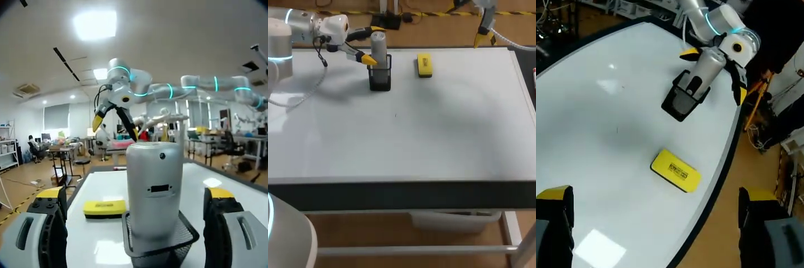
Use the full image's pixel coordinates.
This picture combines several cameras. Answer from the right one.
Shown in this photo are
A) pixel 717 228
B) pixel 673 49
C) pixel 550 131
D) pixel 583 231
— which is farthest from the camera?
pixel 717 228

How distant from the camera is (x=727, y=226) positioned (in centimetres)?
112.1

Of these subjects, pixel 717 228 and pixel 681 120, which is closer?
pixel 681 120

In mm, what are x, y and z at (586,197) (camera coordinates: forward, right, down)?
(237, -160, 128)

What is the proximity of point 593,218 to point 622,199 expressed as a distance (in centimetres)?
7.4

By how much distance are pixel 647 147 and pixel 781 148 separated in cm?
252.5

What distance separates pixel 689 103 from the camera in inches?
12.66

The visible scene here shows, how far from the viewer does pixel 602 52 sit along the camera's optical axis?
1.307 ft

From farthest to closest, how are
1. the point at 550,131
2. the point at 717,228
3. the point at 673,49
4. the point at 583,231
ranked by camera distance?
the point at 717,228 → the point at 673,49 → the point at 550,131 → the point at 583,231

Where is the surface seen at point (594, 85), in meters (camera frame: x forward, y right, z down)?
(0.339, -0.200, -0.128)

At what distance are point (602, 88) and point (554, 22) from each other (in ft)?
7.506

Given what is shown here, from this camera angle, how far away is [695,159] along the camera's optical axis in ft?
1.181

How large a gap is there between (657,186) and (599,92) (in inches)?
10.69

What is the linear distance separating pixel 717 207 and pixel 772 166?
1.138m

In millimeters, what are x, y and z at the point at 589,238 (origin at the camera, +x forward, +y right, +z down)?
(203, -150, 210)

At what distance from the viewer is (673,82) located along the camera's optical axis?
305mm

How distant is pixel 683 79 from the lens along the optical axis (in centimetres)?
32.5

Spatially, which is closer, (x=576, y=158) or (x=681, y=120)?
(x=576, y=158)

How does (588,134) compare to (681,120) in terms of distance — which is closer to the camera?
(588,134)

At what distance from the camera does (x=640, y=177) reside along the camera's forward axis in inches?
11.63

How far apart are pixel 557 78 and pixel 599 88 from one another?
0.460ft

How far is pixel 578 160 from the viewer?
25.8 centimetres

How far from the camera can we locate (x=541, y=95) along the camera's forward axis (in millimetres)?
268
